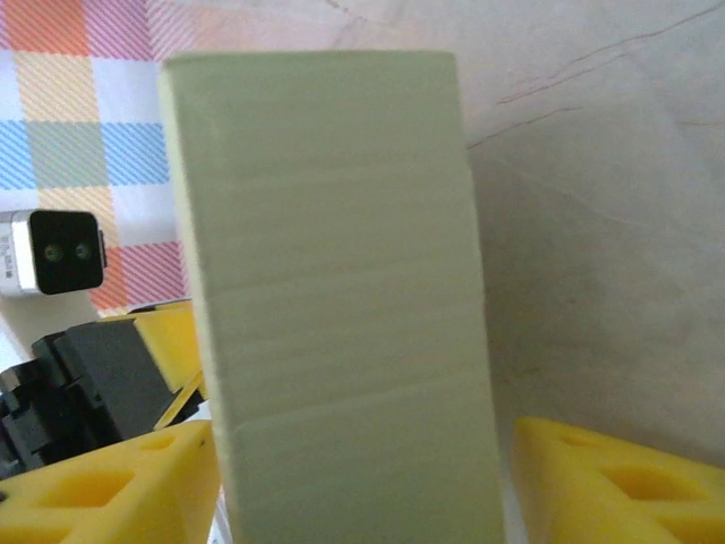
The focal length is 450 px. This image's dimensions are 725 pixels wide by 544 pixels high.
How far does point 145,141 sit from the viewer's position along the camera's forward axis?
646 mm

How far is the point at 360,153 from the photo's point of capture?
0.210ft

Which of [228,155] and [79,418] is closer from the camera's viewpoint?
[228,155]

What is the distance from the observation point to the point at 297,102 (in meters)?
0.062

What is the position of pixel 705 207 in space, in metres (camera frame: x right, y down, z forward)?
(0.055, -0.010, 0.070)

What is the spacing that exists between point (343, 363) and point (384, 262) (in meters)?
0.016

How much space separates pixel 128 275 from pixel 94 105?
0.241m

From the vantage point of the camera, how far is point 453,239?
2.69 inches

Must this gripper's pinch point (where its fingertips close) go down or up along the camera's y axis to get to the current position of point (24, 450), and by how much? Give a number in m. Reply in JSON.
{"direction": "down", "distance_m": 0.040}

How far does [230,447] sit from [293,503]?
1.3 cm

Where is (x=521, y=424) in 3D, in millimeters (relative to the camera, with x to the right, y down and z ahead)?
(32, 29, 86)

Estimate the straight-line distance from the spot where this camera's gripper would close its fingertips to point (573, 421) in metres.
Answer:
0.046

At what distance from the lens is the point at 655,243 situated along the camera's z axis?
77 mm

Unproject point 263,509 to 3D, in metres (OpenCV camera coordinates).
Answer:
(-0.014, 0.034, 0.065)

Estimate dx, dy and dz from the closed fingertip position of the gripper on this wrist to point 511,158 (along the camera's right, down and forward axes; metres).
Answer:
(0.034, -0.062, 0.009)

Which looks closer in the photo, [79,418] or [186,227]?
[186,227]

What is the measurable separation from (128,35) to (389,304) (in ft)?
2.399

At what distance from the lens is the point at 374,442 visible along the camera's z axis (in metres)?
0.068

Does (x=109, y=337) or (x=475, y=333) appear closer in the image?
(x=475, y=333)

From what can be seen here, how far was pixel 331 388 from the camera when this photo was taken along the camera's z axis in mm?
66

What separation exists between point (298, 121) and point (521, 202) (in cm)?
6.0

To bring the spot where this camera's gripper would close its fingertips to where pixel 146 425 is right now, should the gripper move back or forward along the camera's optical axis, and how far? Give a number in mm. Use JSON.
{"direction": "forward", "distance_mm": 89}

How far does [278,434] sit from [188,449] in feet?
0.077

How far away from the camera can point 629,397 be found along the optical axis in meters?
0.085

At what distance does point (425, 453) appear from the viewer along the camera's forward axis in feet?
0.230
